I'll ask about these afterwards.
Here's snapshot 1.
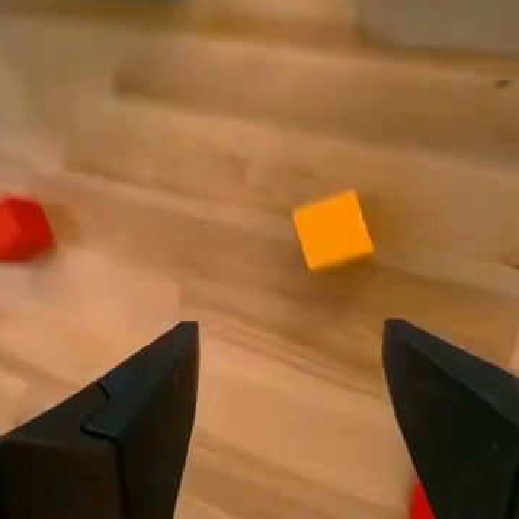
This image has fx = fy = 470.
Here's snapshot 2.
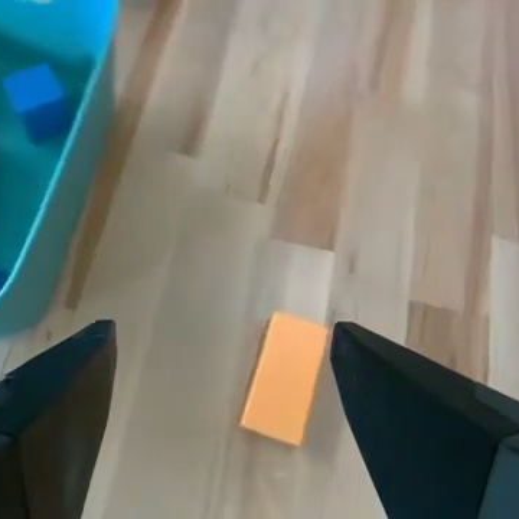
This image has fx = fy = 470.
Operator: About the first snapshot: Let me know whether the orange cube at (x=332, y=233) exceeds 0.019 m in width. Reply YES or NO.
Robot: YES.
